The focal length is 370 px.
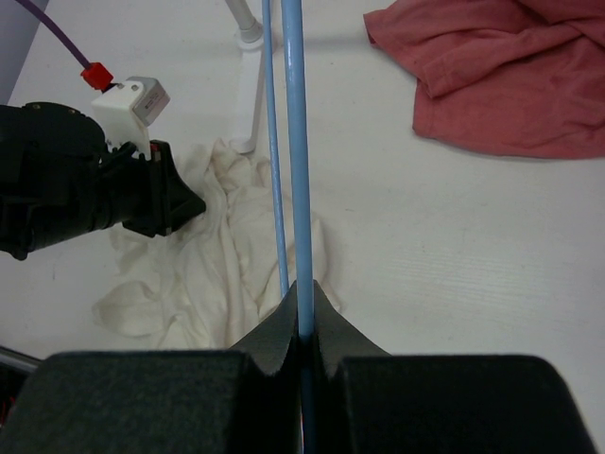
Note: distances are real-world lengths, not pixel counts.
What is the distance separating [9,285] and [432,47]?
0.71 m

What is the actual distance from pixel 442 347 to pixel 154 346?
354mm

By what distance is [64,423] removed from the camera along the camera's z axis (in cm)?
3.0

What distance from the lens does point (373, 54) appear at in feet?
1.64

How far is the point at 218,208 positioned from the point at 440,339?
0.30 meters

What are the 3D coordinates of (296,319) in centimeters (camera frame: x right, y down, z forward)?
(-0.4, 2.3, 10.1)

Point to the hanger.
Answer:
(296, 142)

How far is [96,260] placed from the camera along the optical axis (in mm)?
547

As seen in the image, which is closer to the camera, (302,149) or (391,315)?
(302,149)

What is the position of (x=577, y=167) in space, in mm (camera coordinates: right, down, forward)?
(286, -69, 393)

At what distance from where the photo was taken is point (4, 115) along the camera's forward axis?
0.25 m

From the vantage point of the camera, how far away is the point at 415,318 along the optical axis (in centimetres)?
40.2

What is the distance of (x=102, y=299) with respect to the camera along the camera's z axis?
51.8 cm

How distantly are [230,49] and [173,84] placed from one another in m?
0.11

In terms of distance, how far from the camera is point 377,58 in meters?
0.50

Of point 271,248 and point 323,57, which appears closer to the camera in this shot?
point 271,248

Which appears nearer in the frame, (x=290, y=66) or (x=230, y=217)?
(x=290, y=66)

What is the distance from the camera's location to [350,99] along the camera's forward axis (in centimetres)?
49.4
